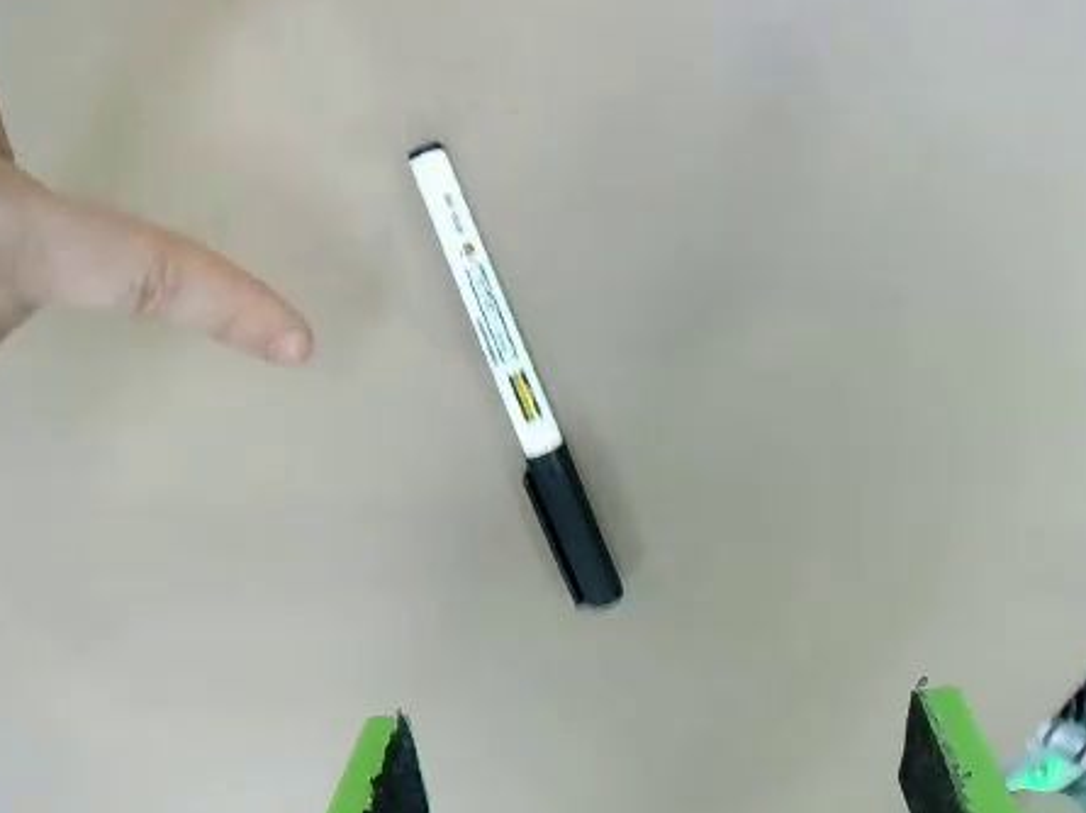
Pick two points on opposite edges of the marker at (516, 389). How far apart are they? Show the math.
Actual size: about 13.8 cm
Endpoints: (421, 149), (601, 604)
Size in pixels = sqrt((601 - 421)^2 + (604 - 149)^2) = 489 px
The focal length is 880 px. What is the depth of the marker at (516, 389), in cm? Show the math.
Depth = focal length * actual size / size in pixels = 880 * 13.8 / 489 = 24.8 cm
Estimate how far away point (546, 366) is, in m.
0.24
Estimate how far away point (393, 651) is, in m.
0.28
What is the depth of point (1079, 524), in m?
0.25
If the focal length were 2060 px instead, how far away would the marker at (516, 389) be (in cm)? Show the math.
Depth = focal length * actual size / size in pixels = 2060 * 13.8 / 489 = 58.1 cm
